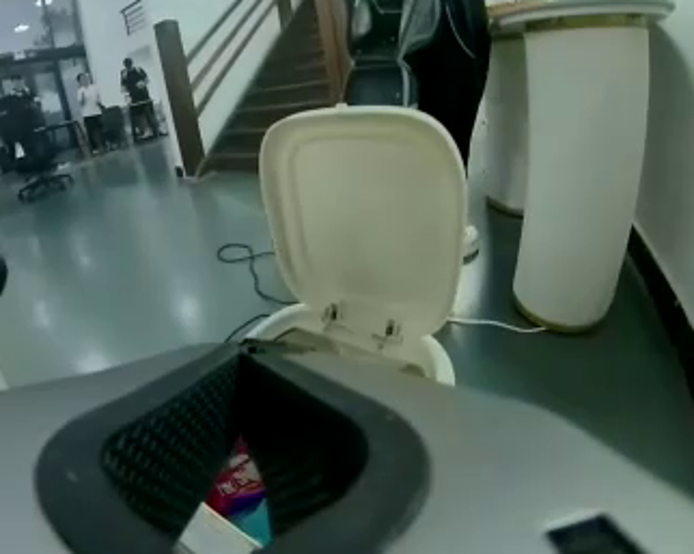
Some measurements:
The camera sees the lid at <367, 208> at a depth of 1.0 feet.
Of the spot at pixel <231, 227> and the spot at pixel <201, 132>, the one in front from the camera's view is the spot at pixel <231, 227>.
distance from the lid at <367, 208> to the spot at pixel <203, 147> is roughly 8.6 feet
